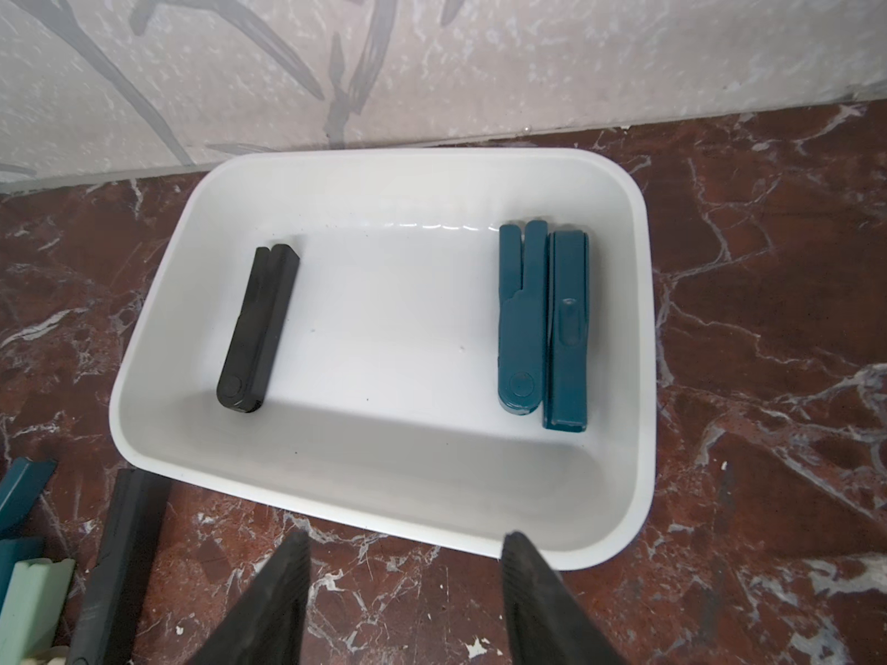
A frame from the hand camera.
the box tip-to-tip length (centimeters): 36
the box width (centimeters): 25
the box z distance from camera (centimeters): 32
